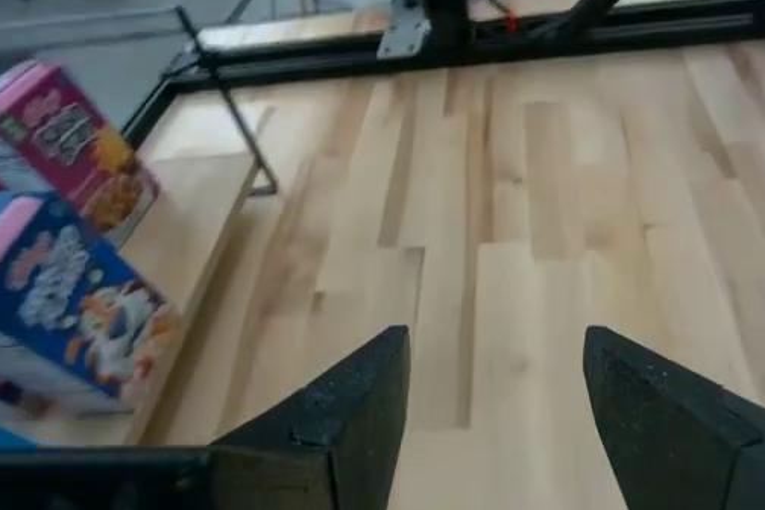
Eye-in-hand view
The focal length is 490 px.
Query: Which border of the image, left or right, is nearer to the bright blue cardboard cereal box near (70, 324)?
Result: Left.
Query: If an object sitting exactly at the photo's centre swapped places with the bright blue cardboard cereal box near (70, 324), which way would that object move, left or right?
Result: Left.
